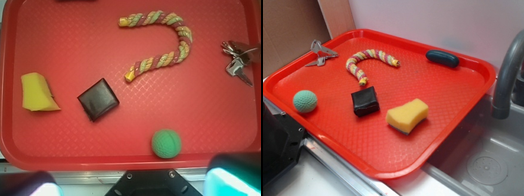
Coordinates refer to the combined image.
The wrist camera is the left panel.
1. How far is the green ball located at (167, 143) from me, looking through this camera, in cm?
24.7 centimetres
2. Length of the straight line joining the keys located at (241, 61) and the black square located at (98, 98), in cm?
22.5 centimetres
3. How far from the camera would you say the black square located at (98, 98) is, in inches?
11.1 inches
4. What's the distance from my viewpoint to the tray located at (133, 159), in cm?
27.4 centimetres
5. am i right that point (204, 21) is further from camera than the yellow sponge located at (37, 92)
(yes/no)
yes
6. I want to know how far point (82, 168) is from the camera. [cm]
26.9 centimetres
